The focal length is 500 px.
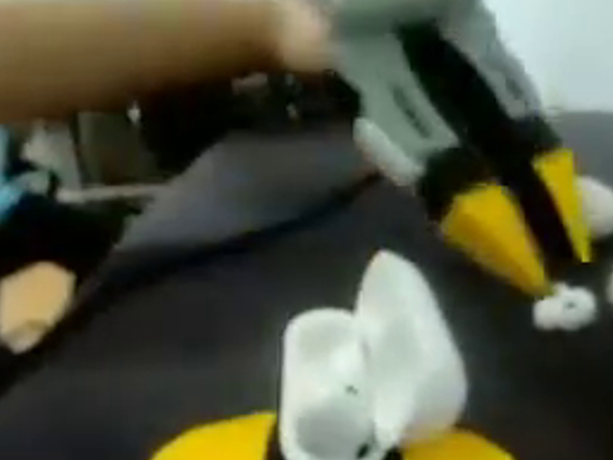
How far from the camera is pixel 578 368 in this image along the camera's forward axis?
145 millimetres

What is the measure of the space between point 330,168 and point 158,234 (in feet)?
0.569

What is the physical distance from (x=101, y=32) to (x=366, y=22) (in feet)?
0.454

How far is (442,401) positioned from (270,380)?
8.4cm

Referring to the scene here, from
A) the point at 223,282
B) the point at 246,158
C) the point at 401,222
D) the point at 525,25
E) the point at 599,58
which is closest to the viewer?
the point at 223,282

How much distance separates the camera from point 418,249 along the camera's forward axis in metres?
0.250

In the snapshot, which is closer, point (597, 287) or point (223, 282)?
point (597, 287)

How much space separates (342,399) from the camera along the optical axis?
3.71 inches

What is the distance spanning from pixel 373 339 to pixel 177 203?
0.900 ft

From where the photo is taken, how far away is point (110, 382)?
161 mm

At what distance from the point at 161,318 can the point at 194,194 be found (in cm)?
18.7

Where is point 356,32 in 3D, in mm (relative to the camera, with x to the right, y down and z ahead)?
(21, -85, 206)

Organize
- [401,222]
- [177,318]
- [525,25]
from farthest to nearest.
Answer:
[525,25]
[401,222]
[177,318]

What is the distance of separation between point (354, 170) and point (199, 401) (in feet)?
0.937

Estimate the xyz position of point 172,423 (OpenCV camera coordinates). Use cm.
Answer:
(-4.1, 5.9, 14.2)

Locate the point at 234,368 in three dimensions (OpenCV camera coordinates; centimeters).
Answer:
(-2.5, 4.7, 16.8)

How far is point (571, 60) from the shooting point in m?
0.987

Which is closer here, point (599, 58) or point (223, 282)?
point (223, 282)

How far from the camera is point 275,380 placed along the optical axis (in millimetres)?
160

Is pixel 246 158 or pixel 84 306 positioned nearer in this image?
pixel 84 306

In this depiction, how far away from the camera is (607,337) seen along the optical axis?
6.18 inches

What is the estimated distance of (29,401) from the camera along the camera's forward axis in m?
0.148

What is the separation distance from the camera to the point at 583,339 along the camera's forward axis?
0.159m
